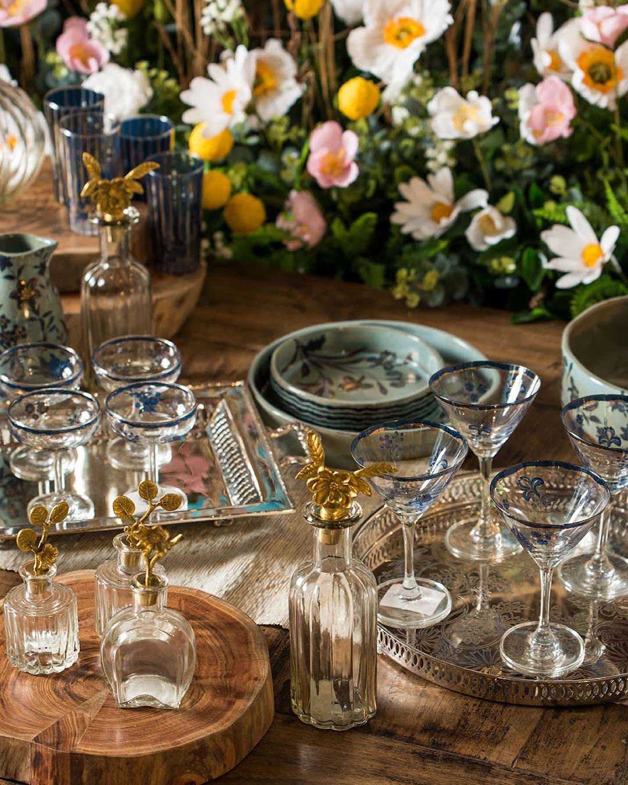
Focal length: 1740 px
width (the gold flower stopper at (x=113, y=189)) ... 0.08 meters
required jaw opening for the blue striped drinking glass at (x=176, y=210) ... 0.06 meters
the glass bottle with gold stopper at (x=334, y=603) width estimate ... 0.07 meters
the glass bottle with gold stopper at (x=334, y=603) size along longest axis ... 0.23 meters
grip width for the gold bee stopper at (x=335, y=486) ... 0.08 meters
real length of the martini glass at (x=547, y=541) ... 0.18 meters
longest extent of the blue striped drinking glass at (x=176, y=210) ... 0.14 meters
